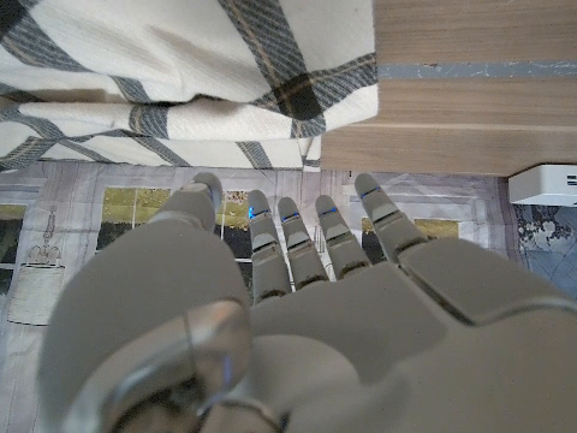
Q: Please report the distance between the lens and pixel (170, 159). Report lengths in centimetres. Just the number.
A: 50
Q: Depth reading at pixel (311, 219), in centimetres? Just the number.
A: 51
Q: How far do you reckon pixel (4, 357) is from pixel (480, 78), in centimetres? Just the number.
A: 89
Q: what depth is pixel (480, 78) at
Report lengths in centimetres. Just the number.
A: 25
